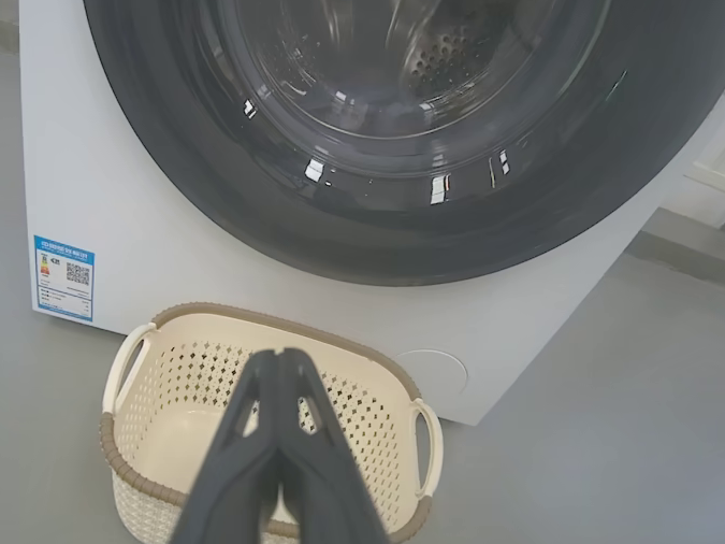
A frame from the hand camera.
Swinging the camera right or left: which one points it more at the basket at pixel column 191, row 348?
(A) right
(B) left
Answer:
(B) left
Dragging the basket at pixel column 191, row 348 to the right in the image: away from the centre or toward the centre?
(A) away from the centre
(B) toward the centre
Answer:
(B) toward the centre
